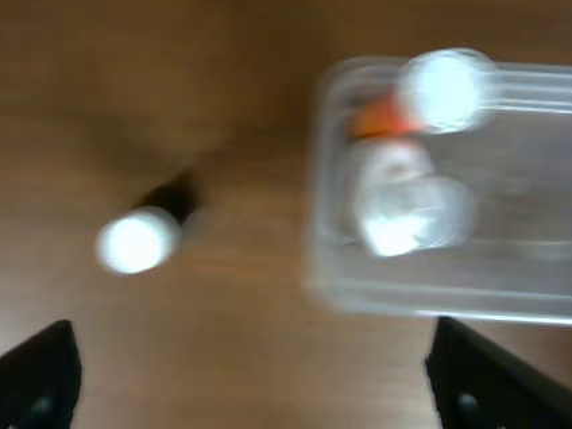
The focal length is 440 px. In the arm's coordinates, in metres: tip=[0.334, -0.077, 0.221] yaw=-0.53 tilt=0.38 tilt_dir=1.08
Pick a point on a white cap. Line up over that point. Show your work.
White cap: at (139, 239)
Spot straight below the gripper: (263, 208)
Gap right in the picture ≈ -0.060 m
Gap up in the picture ≈ -0.003 m
Picture right, in the arm's axes = (cos(yaw), sin(yaw)) = (cos(-0.53), sin(-0.53)) = (0.863, -0.506)
Picture up, in the arm's axes = (-sin(yaw), cos(yaw)) = (0.506, 0.863)
Move = gap right × picture right + gap up × picture up = -0.060 × (0.863, -0.506) + (-0.003) × (0.506, 0.863) = (-0.053, 0.028) m
New position = tip + move = (0.334, -0.077) + (-0.053, 0.028) = (0.281, -0.049) m
Distance to move = √((-0.053)² + 0.028²) = 0.060 m
Lined up before moving (within 0.02 m)? 0.060 ≥ 0.02, so no
